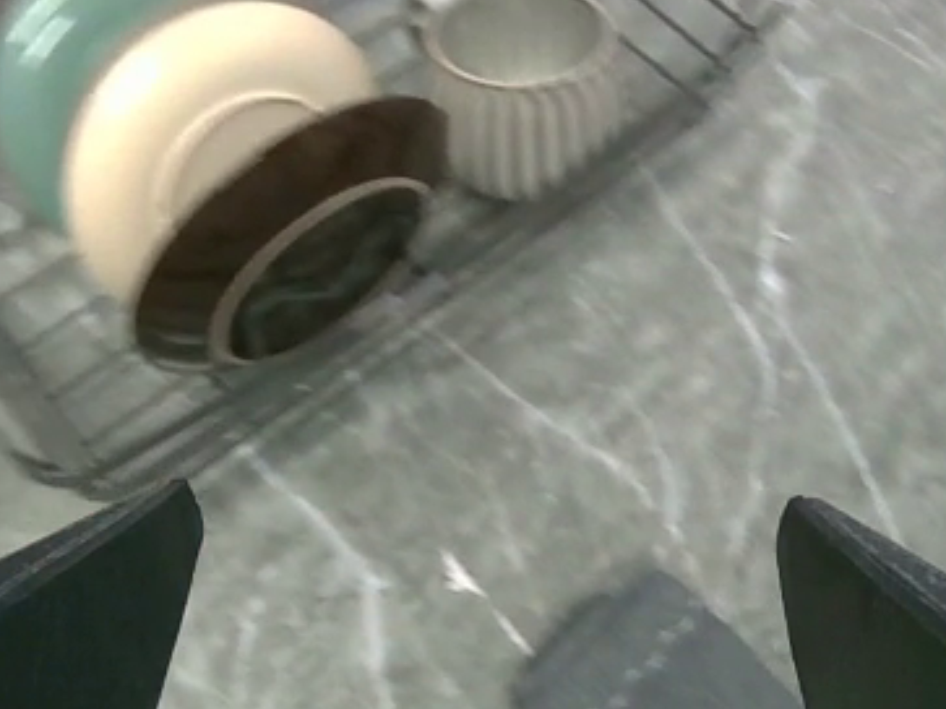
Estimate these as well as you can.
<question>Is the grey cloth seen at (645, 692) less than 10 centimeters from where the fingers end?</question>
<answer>No.</answer>
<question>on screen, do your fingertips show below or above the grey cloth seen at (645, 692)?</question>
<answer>Above.</answer>
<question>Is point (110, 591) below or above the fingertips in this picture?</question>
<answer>Below.</answer>
